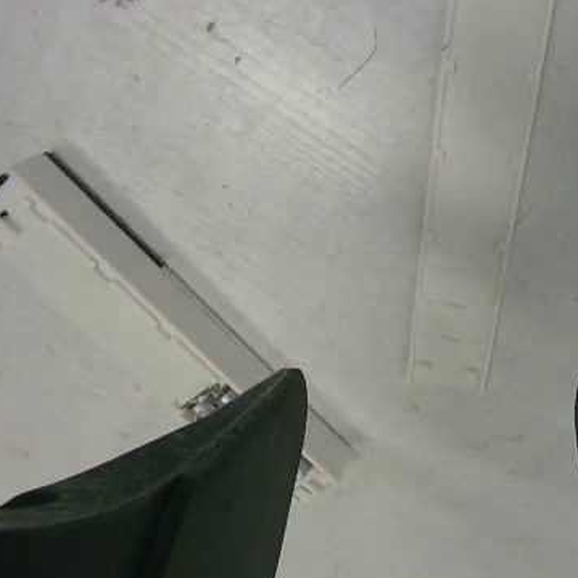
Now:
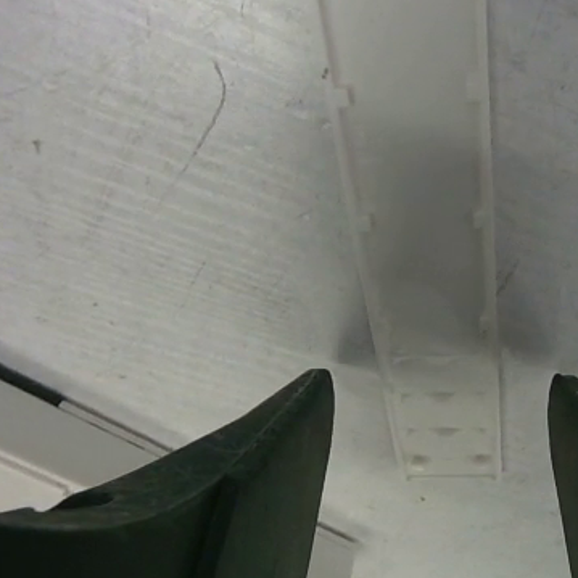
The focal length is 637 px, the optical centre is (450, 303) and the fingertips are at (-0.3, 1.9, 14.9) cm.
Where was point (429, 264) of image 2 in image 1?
[473, 195]
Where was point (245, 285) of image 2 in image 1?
[340, 190]
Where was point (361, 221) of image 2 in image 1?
[437, 152]
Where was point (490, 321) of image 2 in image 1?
[504, 249]
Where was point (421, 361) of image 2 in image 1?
[448, 274]
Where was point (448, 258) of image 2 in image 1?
[487, 193]
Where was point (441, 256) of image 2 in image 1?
[483, 191]
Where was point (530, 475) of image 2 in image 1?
[505, 397]
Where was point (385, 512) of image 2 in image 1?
[382, 419]
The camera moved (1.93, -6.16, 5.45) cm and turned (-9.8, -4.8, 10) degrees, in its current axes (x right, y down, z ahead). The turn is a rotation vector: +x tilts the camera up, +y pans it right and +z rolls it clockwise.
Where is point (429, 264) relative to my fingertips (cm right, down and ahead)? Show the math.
In image 1: (473, 195)
Lens distortion: small
With the camera's turn undone = (473, 195) rotated by (9.8, 4.8, -10) degrees = (499, 71)
Disparity in y = 71 − 264 = -193 px
Pixels from centre = 71 − 303 = -232 px
Depth = (focal length × move down − pixels from centre × move ahead) / disparity = (637 × (-6.16) − (-232) × 5.45) / (-193) = (-3923.92 − (-1264.4)) / (-193) = -2659.52 / (-193) = 13.8 cm
Right of the camera = (x − centre x) × depth / focal length = (429 − 450) × 13.8 / 637 = -0.5 cm
Down from the camera = (y − centre y) × depth / focal length = (264 − 303) × 13.8 / 637 = -0.8 cm
From the fingertips = (right, down, depth) − fingertips = (-0.5, -0.8, 13.8) − (-0.3, 1.9, 14.9) = (-0.2, -2.7, -1.1) cm
If I closed now, would that point be between the fingertips? no
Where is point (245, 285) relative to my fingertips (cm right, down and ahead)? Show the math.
In image 1: (340, 190)
Lens distortion: small
With the camera's turn undone = (340, 190) rotated by (9.8, 4.8, -10) degrees = (362, 93)
Disparity in y = 93 − 285 = -192 px
Pixels from centre = 93 − 303 = -210 px
Depth = (focal length × move down − pixels from centre × move ahead) / disparity = (637 × (-6.16) − (-210) × 5.45) / (-192) = (-3923.92 − (-1144.5)) / (-192) = -2779.42 / (-192) = 14.5 cm
Right of the camera = (x − centre x) × depth / focal length = (245 − 450) × 14.5 / 637 = -4.7 cm
Down from the camera = (y − centre y) × depth / focal length = (285 − 303) × 14.5 / 637 = -0.4 cm
From the fingertips = (right, down, depth) − fingertips = (-4.7, -0.4, 14.5) − (-0.3, 1.9, 14.9) = (-4.4, -2.3, -0.4) cm
If I closed now, would that point be between the fingertips? maybe
